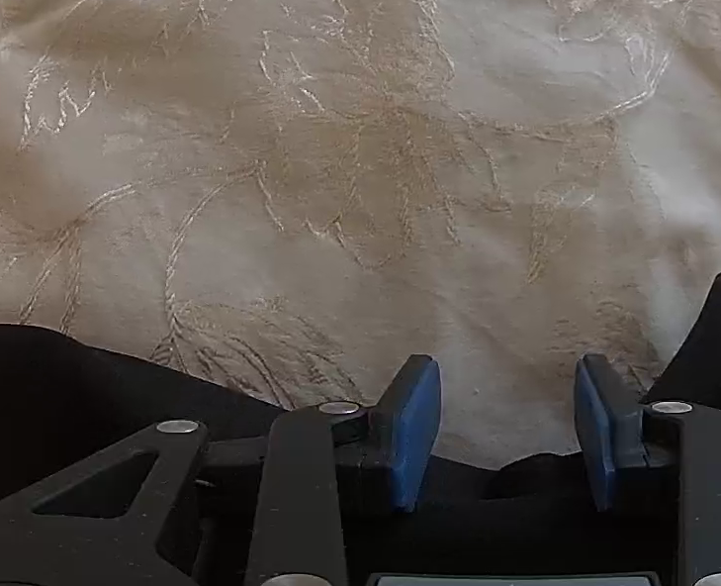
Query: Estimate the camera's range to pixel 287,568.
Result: 71 millimetres.
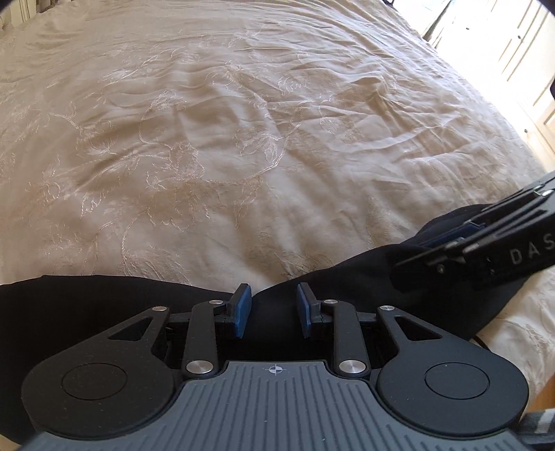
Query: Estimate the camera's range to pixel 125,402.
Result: 42 millimetres.
